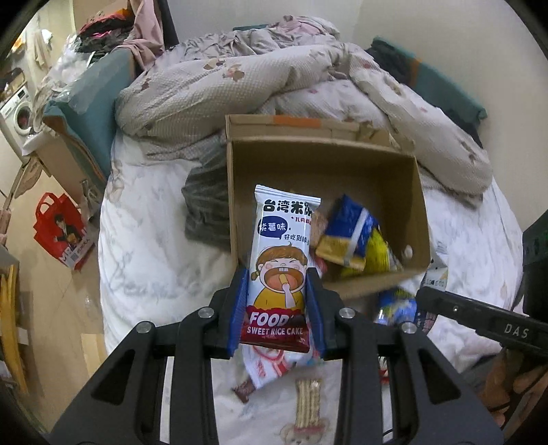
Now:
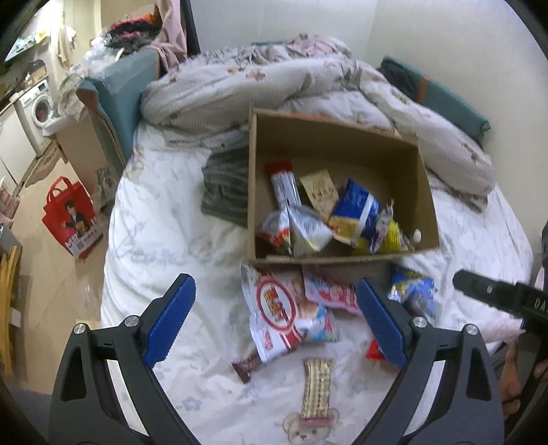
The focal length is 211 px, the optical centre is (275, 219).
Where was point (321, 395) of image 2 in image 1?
[312, 409]
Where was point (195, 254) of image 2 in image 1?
[185, 285]
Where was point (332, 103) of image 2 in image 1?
[320, 97]
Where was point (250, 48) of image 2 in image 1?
[231, 34]
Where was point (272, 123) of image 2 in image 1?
[249, 147]
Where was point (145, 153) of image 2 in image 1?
[124, 169]
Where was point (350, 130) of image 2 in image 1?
[338, 147]
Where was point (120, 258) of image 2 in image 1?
[114, 291]
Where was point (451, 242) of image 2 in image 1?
[444, 249]
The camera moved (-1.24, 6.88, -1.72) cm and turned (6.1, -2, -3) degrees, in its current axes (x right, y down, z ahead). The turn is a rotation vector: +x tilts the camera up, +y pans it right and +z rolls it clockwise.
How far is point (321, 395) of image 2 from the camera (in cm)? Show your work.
Match in image 1: (312, 409)
Lens distortion: too large to triangulate
Estimated depth ≈ 18.2 cm
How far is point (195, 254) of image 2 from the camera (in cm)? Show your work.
Match in image 1: (185, 285)
Lens distortion: too large to triangulate
Estimated depth ≈ 29.1 cm
